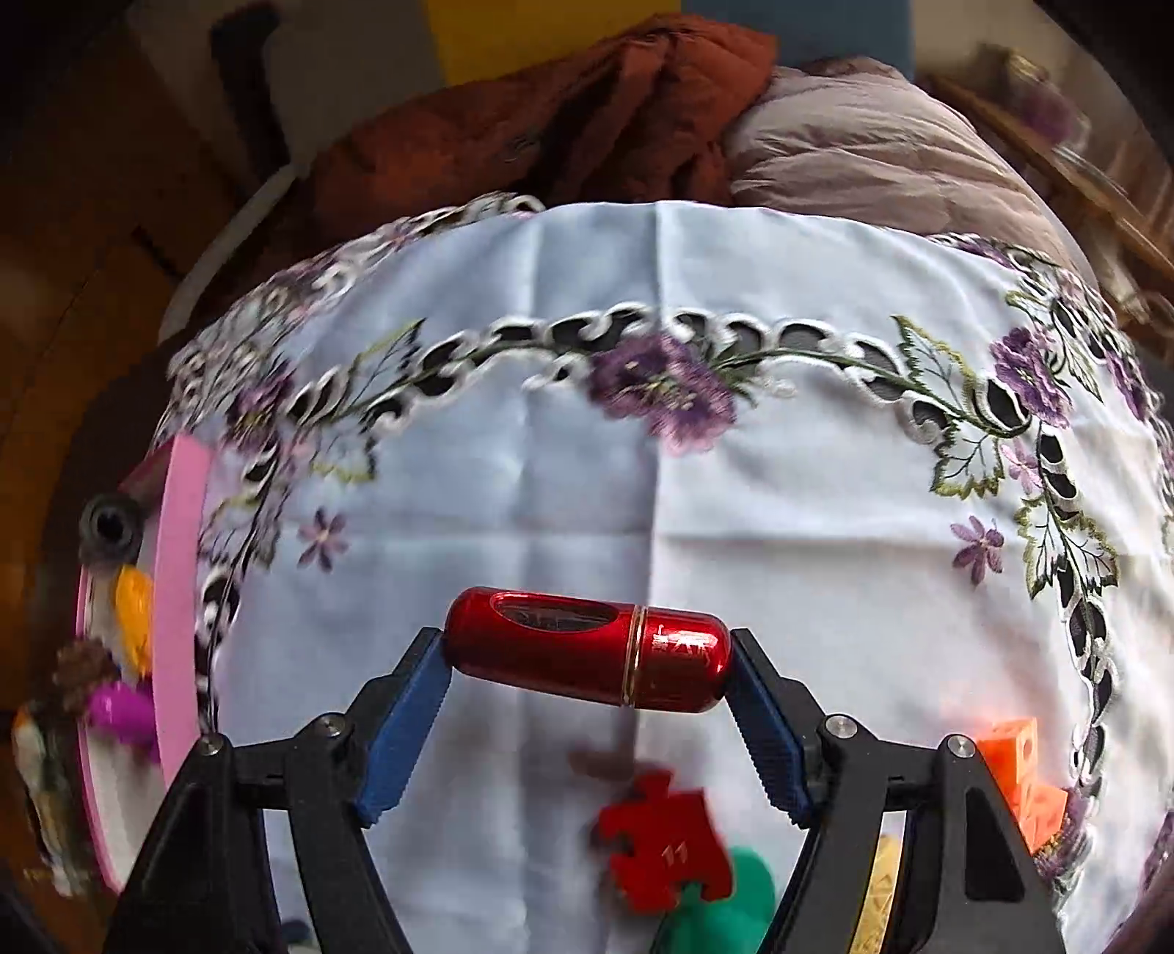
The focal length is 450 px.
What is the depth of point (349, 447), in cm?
18.4
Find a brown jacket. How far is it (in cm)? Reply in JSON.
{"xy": [552, 147], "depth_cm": 34.9}
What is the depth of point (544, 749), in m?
0.131
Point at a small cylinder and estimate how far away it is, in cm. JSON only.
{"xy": [617, 654], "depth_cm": 10.0}
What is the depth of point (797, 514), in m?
0.145
